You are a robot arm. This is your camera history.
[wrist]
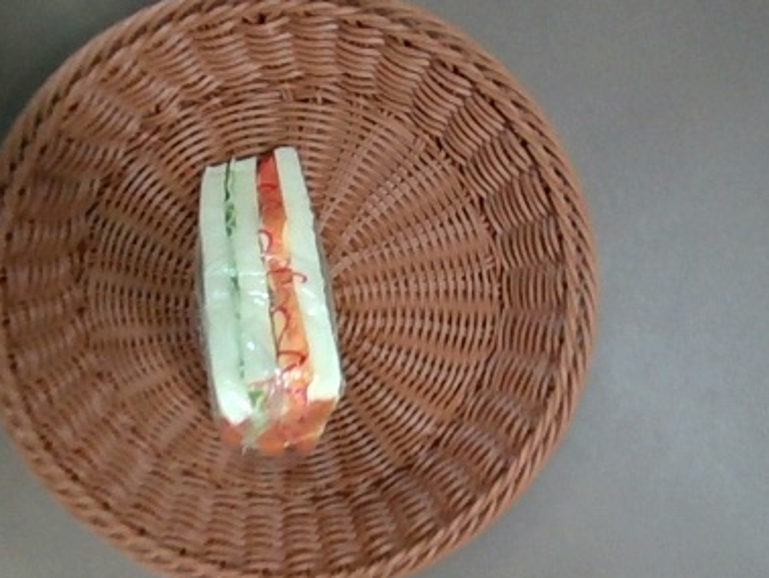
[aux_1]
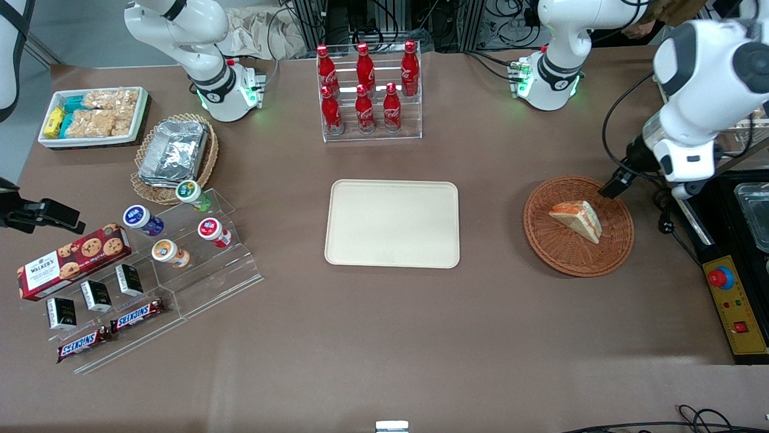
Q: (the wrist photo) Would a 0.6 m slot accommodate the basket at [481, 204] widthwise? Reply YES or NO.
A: YES
